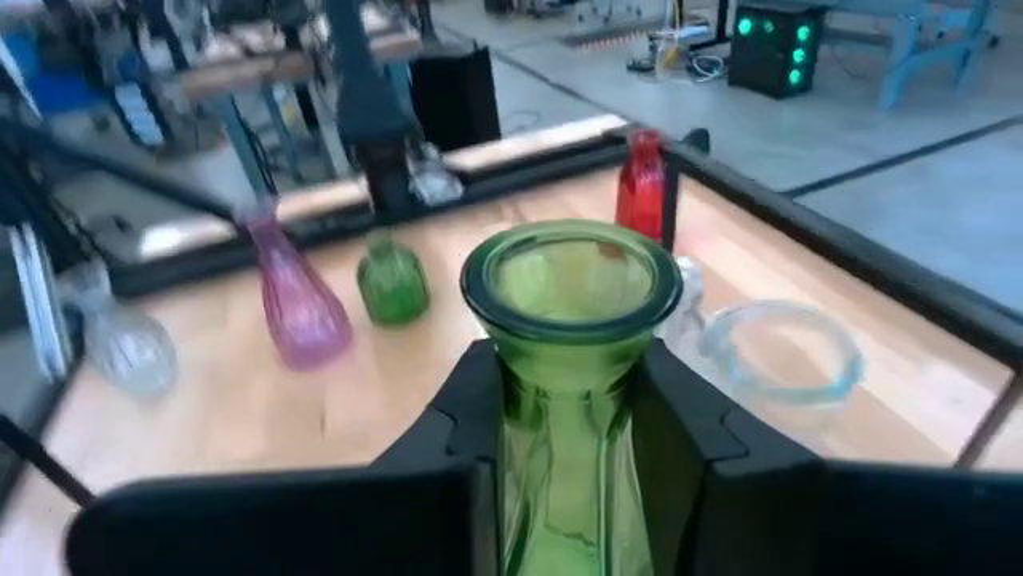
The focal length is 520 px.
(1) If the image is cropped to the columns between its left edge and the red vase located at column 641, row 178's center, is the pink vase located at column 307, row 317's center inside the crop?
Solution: yes
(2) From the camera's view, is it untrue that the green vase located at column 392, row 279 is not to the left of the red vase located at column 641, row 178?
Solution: yes
